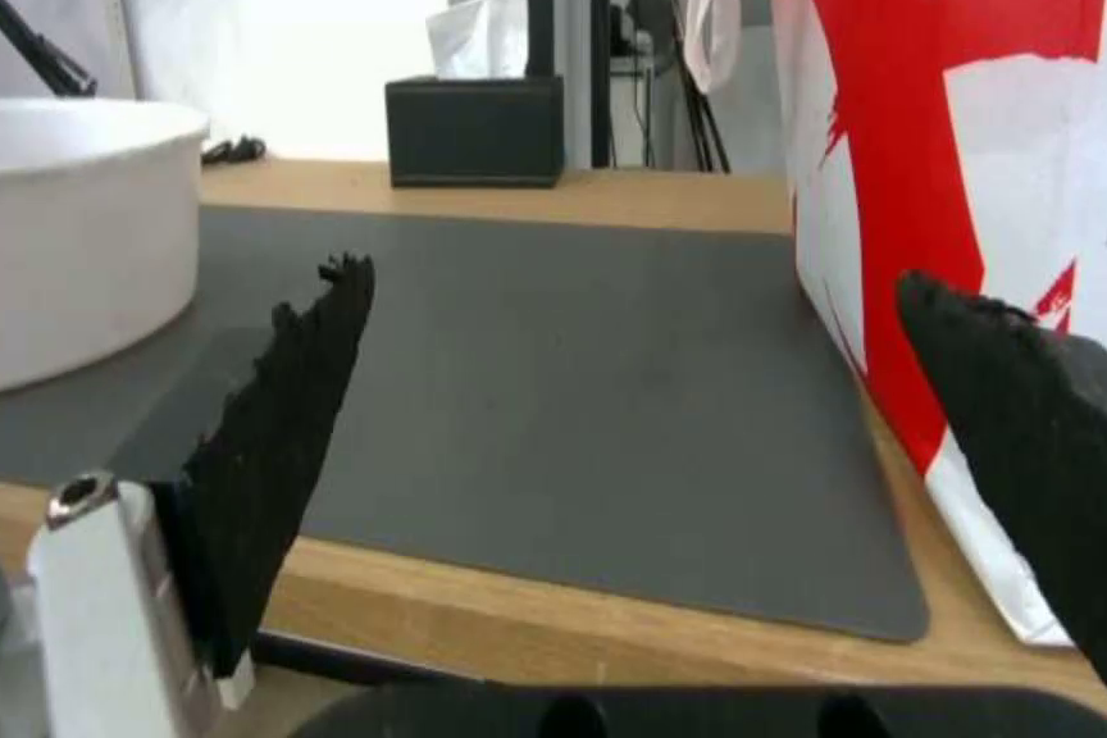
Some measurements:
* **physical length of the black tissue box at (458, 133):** 210 mm
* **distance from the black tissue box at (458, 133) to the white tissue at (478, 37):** 101 mm
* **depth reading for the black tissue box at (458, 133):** 737 mm
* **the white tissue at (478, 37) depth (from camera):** 768 mm
